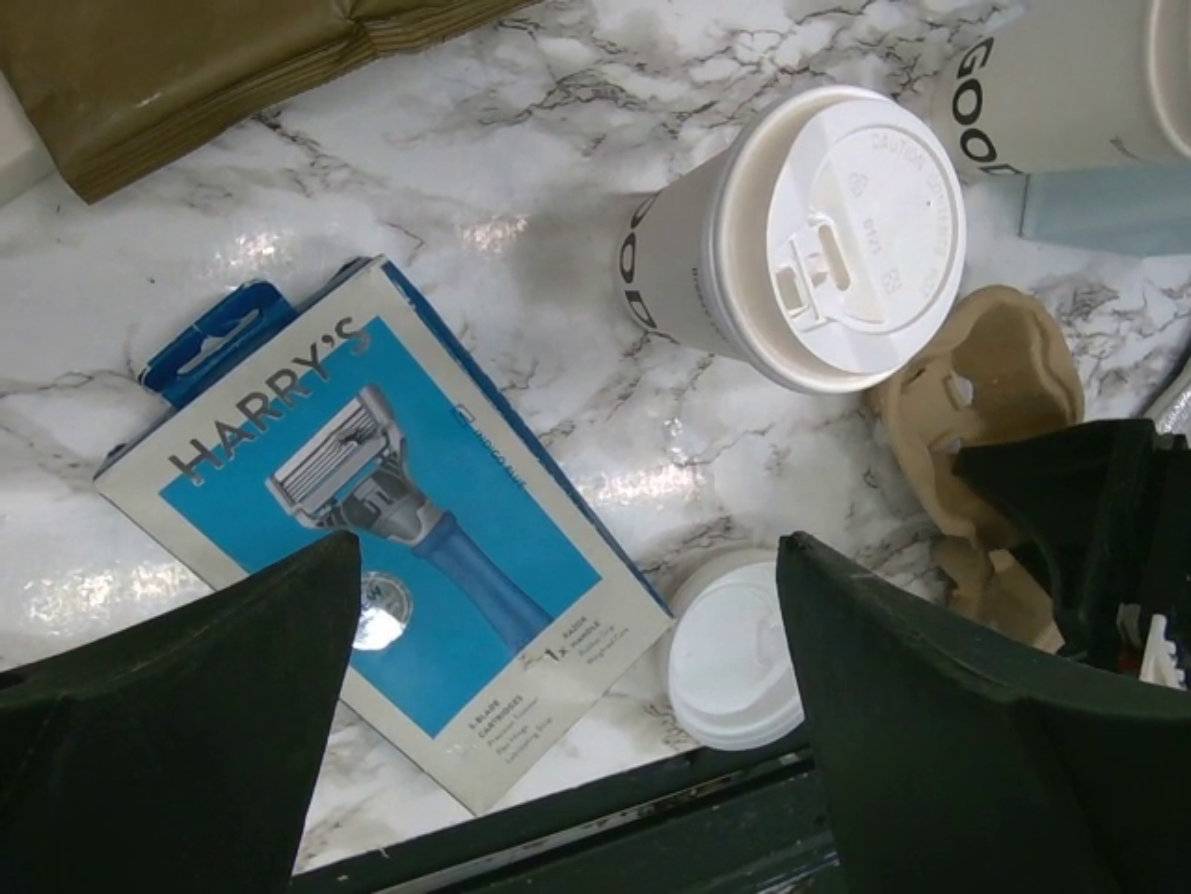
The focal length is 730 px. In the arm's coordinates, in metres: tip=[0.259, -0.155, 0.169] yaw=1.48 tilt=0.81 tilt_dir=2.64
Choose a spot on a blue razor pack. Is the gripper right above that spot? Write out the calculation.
Blue razor pack: at (341, 414)
Where the gripper would land: (448, 461)
Offset right in the picture ≈ -0.036 m
Offset up in the picture ≈ 0.019 m
Picture right, in the arm's axes = (cos(yaw), sin(yaw)) = (cos(1.48), sin(1.48)) = (0.091, 0.996)
Picture up, in the arm's axes = (-sin(yaw), cos(yaw)) = (-0.996, 0.091)
Move = offset right * picture right + offset up * picture up = -0.036 * (0.091, 0.996) + 0.019 * (-0.996, 0.091) = (-0.022, -0.034) m
Goal = tip + move = (0.259, -0.155) + (-0.022, -0.034) = (0.237, -0.189) m
Distance to move = sqrt((-0.022)^2 + (-0.034)^2) = 0.040 m
Lined up (within 0.02 m)? 0.040 >= 0.02, so no
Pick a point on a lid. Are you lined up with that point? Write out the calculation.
Lid: at (730, 669)
Where the gripper would land: (448, 461)
Offset right in the picture ≈ 0.130 m
Offset up in the picture ≈ -0.109 m
Picture right, in the arm's axes = (cos(yaw), sin(yaw)) = (cos(1.48), sin(1.48)) = (0.091, 0.996)
Picture up, in the arm's axes = (-sin(yaw), cos(yaw)) = (-0.996, 0.091)
Move = offset right * picture right + offset up * picture up = 0.130 * (0.091, 0.996) + (-0.109) * (-0.996, 0.091) = (0.120, 0.120) m
Goal = tip + move = (0.259, -0.155) + (0.120, 0.120) = (0.379, -0.035) m
Distance to move = sqrt(0.120^2 + 0.120^2) = 0.170 m
Lined up (within 0.02 m)? 0.170 >= 0.02, so no
